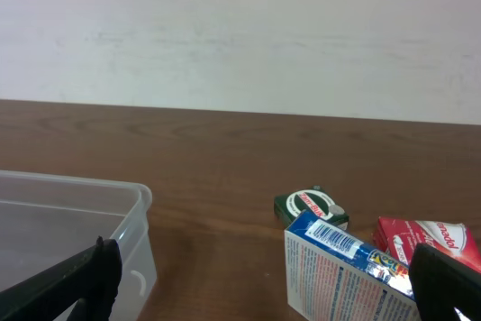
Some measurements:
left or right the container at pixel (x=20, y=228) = left
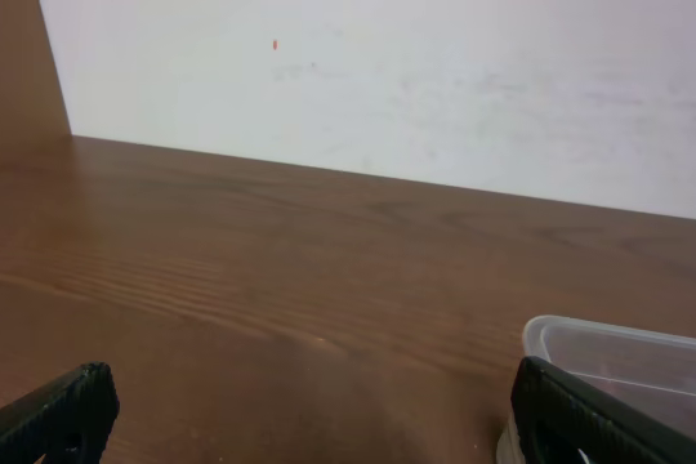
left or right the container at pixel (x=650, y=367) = right
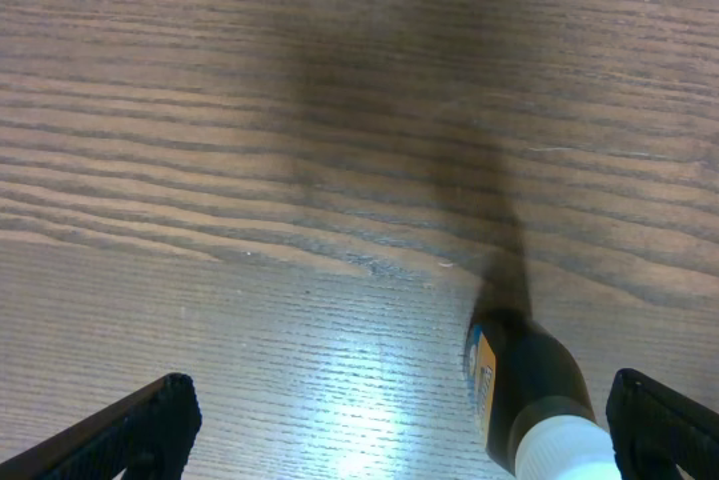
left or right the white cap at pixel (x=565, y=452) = right
